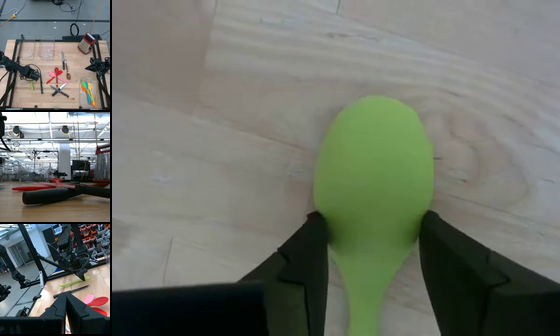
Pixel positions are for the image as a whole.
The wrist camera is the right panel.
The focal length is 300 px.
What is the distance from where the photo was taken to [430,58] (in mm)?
93

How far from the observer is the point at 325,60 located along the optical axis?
9.6 centimetres

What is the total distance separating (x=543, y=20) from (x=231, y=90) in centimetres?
9.9

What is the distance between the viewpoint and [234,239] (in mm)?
106

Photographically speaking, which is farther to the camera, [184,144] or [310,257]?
[184,144]

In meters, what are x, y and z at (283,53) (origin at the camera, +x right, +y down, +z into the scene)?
(-0.016, -0.036, 0.097)

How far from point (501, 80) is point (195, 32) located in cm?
9.8

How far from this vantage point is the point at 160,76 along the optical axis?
0.101 meters

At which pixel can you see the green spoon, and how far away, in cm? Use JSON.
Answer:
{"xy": [373, 182], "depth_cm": 9.5}

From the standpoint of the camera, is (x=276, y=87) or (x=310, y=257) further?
(x=276, y=87)

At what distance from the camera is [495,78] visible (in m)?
0.092

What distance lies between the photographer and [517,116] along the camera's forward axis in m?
0.093

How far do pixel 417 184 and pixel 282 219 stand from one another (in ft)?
0.154

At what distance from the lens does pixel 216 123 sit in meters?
0.102

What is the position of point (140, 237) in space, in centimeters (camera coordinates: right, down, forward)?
(-7.0, 2.5, 10.9)

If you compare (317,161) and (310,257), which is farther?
(317,161)

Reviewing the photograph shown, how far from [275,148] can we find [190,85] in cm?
3.5

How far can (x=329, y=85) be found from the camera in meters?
0.097
